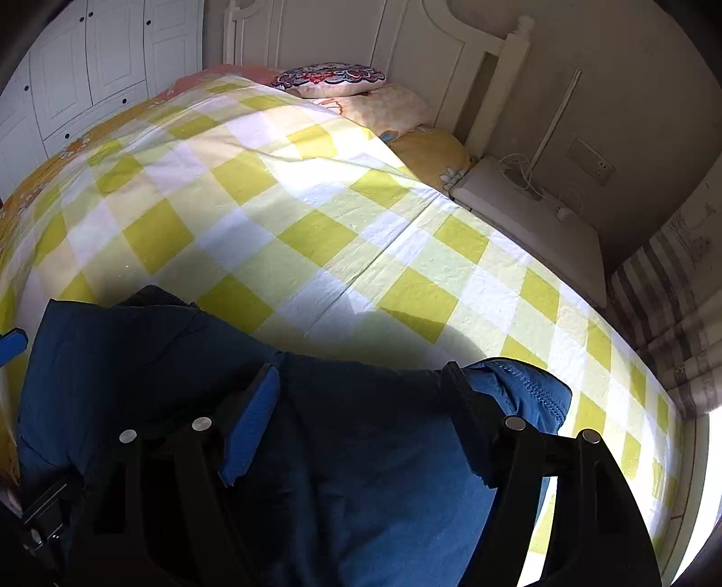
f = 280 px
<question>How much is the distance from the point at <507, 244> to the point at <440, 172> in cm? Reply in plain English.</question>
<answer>The real-world distance between the point at <507, 244> and the point at <440, 172> is approximately 46.7 centimetres.</answer>
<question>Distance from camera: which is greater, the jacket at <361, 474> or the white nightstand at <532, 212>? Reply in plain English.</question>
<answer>From the camera's viewpoint, the farther of the jacket at <361, 474> and the white nightstand at <532, 212> is the white nightstand.</answer>
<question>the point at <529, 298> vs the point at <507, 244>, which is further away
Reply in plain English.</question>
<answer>Seen from the camera, of the point at <529, 298> and the point at <507, 244> the further one is the point at <507, 244>.</answer>
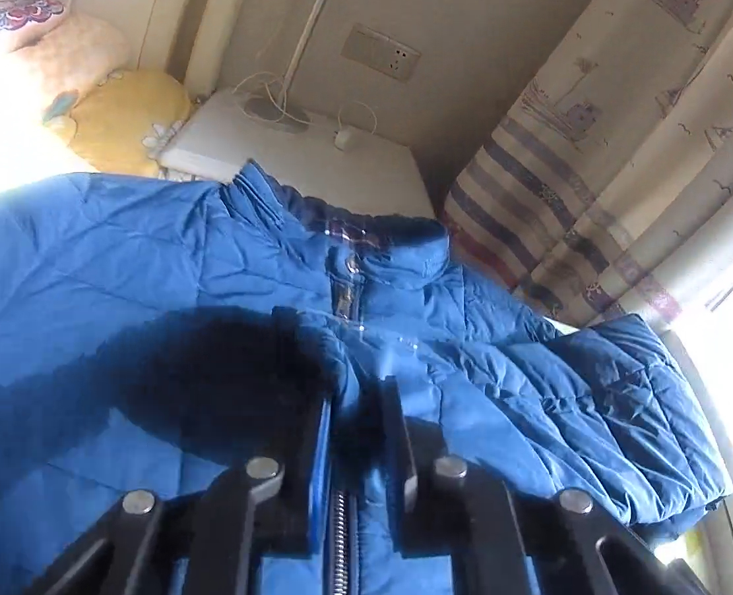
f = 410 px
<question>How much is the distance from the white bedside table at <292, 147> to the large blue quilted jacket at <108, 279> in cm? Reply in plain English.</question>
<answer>The real-world distance between the white bedside table at <292, 147> and the large blue quilted jacket at <108, 279> is approximately 60.3 centimetres.</answer>
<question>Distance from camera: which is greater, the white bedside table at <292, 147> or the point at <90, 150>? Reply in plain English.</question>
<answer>From the camera's viewpoint, the farther of the white bedside table at <292, 147> and the point at <90, 150> is the white bedside table at <292, 147>.</answer>
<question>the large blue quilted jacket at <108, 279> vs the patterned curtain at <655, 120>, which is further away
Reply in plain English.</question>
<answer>Seen from the camera, of the large blue quilted jacket at <108, 279> and the patterned curtain at <655, 120> the further one is the patterned curtain.</answer>
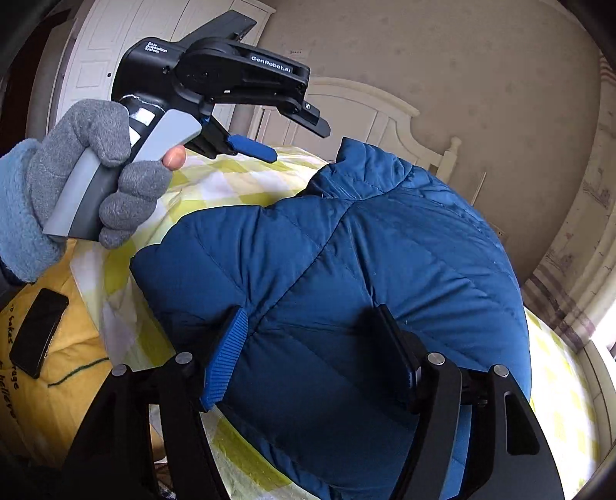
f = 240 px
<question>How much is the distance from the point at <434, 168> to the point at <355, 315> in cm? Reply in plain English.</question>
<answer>The real-world distance between the point at <434, 168> and the point at <355, 315> is approximately 121.1 centimetres.</answer>
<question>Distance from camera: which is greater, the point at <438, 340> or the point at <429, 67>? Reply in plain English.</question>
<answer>From the camera's viewpoint, the farther of the point at <438, 340> and the point at <429, 67> is the point at <429, 67>.</answer>
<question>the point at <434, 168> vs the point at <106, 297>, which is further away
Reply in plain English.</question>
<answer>Seen from the camera, of the point at <434, 168> and the point at <106, 297> the further one is the point at <434, 168>.</answer>
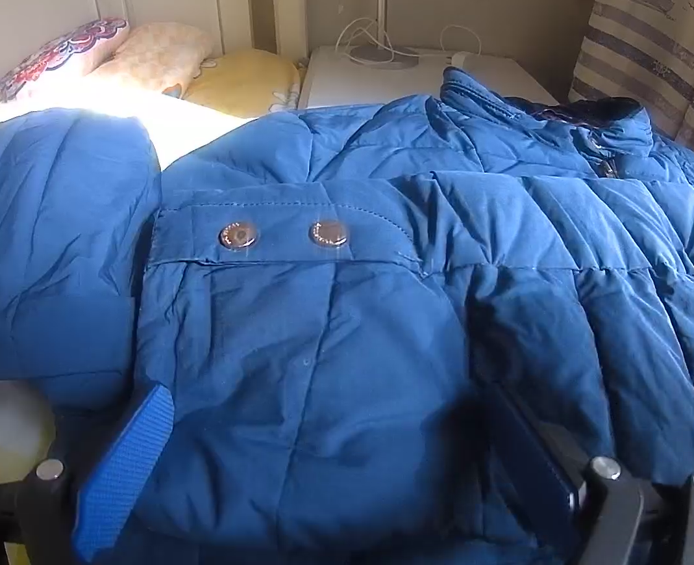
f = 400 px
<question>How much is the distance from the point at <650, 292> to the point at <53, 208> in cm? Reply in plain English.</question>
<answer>The real-world distance between the point at <650, 292> and the point at <53, 208> is approximately 24.2 centimetres.</answer>
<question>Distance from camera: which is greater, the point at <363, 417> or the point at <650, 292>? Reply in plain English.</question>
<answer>From the camera's viewpoint, the farther of the point at <363, 417> and the point at <650, 292> is the point at <650, 292>.</answer>
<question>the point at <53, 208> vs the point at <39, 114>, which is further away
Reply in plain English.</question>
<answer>Seen from the camera, of the point at <53, 208> and the point at <39, 114> the further one is the point at <39, 114>.</answer>
